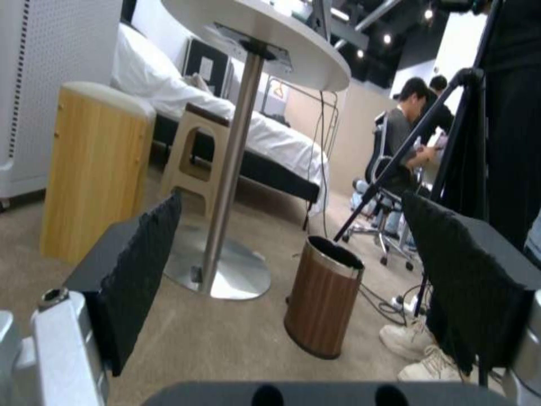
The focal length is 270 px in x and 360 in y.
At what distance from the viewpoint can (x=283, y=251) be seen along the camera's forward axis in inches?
67.80

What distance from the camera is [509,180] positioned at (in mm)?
844

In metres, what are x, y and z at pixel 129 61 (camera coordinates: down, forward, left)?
(-0.783, 2.026, 1.050)

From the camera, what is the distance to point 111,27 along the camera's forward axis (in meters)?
1.315

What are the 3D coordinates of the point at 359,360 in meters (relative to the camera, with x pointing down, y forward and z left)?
(0.449, 1.026, -0.334)

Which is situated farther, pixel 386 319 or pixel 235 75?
pixel 235 75

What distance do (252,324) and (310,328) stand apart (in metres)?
0.207

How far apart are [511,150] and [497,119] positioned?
0.294ft

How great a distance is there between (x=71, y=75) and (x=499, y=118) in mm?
1605

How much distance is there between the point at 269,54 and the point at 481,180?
82.5 centimetres

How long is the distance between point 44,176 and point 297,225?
172.6 cm

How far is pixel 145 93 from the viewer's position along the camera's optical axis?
6.766 feet

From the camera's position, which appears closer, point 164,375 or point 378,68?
point 164,375

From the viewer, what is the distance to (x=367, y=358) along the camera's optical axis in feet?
3.465

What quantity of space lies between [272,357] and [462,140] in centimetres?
87.5

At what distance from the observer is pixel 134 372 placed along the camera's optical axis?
0.646 metres

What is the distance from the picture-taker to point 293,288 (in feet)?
3.359

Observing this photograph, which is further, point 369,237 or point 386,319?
point 369,237

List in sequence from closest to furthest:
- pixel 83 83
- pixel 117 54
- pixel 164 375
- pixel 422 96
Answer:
1. pixel 164 375
2. pixel 83 83
3. pixel 117 54
4. pixel 422 96

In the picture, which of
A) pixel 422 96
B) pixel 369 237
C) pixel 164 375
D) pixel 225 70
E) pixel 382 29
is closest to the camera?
pixel 164 375

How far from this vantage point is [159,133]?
7.137 feet

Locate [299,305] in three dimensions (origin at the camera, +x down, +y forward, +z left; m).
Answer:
(0.277, 0.975, -0.101)

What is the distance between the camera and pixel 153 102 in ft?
6.810
